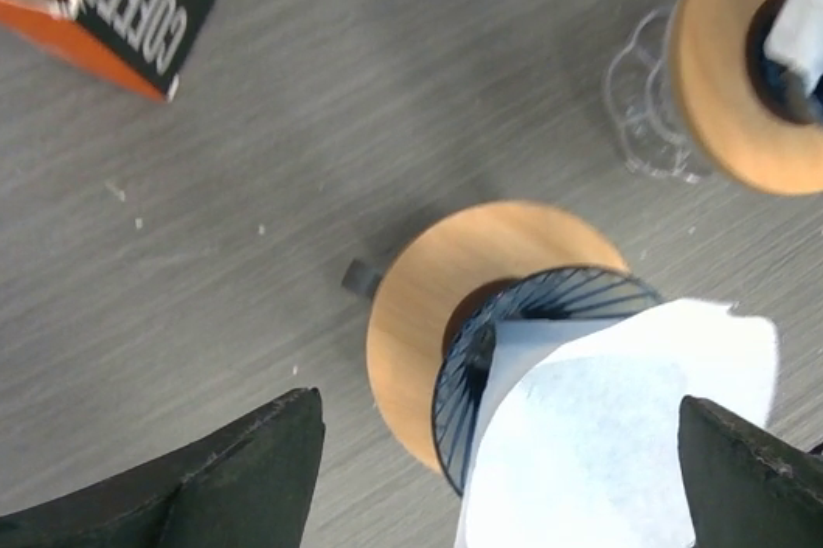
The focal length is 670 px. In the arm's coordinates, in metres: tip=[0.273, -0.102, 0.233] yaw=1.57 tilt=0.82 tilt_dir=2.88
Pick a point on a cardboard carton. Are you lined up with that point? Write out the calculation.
Cardboard carton: pixel (109, 3)
Where the gripper would land if lowered straight down: (446, 361)
Gap right in the picture ~ -0.103 m
Gap up in the picture ~ 0.115 m
Picture right, in the arm's axes = (cos(yaw), sin(yaw)) = (cos(1.57), sin(1.57)) = (0.001, 1.000)
Picture up, in the arm's axes = (-sin(yaw), cos(yaw)) = (-1.000, 0.001)
Move = gap right * picture right + gap up * picture up = -0.103 * (0.001, 1.000) + 0.115 * (-1.000, 0.001) = (-0.115, -0.103) m
Goal = tip + move = (0.273, -0.102) + (-0.115, -0.103) = (0.158, -0.205) m
Distance to move = sqrt((-0.115)**2 + (-0.103)**2) = 0.154 m
Lined up (within 0.02 m)? 0.154 >= 0.02, so no
